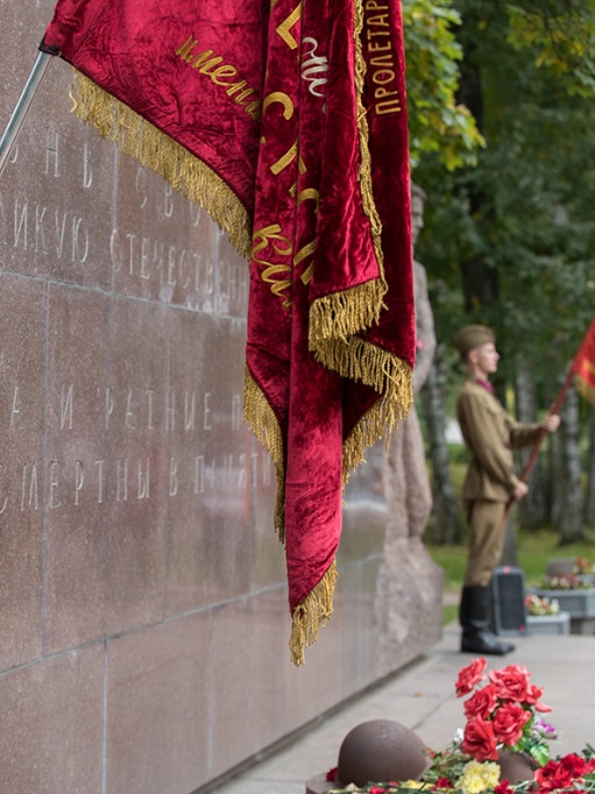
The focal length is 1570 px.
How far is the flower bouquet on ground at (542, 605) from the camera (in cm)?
1275.0
